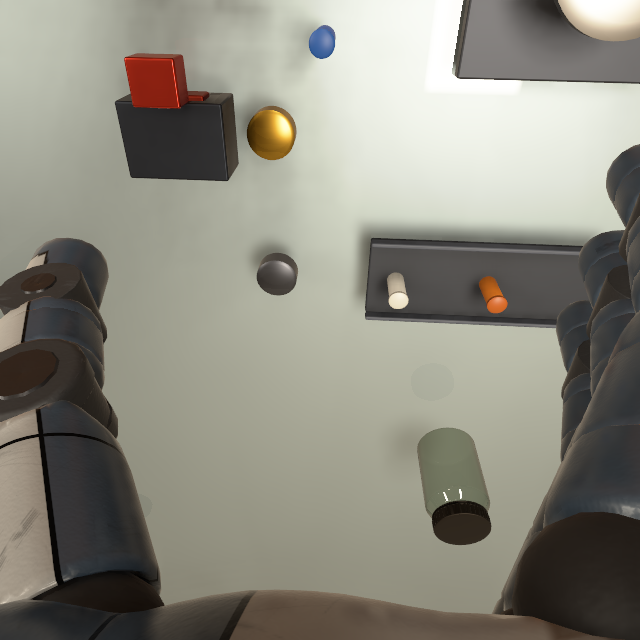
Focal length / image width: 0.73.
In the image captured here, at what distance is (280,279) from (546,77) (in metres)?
0.306

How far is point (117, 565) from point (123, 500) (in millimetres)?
12

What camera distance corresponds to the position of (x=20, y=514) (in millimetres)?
67

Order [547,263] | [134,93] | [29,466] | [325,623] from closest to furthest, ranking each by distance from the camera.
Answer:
[325,623], [29,466], [134,93], [547,263]

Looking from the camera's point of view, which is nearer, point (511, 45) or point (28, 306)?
point (28, 306)

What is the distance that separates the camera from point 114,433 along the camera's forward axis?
0.334ft

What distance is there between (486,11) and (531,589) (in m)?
0.442

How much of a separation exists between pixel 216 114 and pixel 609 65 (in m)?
0.326

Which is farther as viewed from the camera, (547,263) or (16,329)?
(547,263)

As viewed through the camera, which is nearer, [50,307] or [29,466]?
[29,466]

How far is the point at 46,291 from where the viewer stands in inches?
4.43

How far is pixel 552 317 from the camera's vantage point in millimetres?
541

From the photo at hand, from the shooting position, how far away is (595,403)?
2.30 inches

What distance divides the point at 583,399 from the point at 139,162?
0.414 metres

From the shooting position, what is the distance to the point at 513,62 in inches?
15.55

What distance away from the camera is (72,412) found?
8.3cm

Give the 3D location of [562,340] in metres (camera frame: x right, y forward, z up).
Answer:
(0.069, 0.136, -0.006)

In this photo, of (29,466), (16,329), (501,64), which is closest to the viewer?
(29,466)

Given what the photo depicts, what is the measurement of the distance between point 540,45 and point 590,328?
14.59 inches

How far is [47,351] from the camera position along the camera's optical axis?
3.67 inches

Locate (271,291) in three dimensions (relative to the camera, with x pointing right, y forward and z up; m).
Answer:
(-0.054, 0.529, 0.032)

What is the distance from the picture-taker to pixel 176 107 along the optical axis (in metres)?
0.371

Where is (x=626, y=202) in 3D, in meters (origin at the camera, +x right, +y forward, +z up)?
(0.065, 0.102, 0.025)
